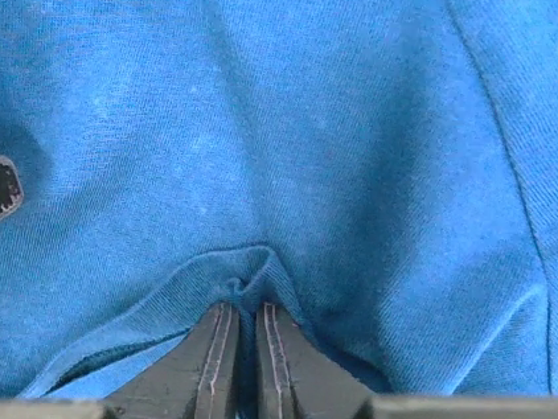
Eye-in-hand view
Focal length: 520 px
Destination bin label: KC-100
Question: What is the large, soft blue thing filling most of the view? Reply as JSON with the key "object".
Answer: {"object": "piece of fabric"}

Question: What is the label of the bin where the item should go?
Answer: KC-100

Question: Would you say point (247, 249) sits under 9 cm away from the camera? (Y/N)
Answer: N

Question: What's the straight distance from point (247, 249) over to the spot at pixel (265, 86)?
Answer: Straight line: 4.1 cm.

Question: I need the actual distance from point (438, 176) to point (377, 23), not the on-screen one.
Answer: Approximately 3.5 cm.

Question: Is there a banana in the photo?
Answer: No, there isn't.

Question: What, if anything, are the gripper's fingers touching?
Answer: The gripper's fingers are pinching a fold of blue fabric.

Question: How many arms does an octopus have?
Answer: Eight arms

